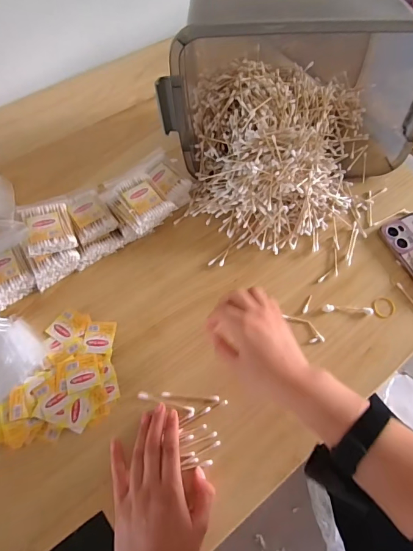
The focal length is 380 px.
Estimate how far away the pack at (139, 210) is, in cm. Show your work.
Endpoints: (120, 224), (157, 188)
Real size: about 7.5 cm
Size in pixels = sqrt((157 - 120)^2 + (224 - 188)^2) = 52 px
Distance = focal length * real size / size in pixels = 380 * 7.5 / 52 = 54.8 cm
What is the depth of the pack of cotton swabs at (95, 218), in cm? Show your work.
Endpoints: (82, 192), (101, 239)
Real size: about 7.3 cm
Size in pixels = sqrt((101 - 82)^2 + (239 - 192)^2) = 51 px
Distance = focal length * real size / size in pixels = 380 * 7.3 / 51 = 54.4 cm
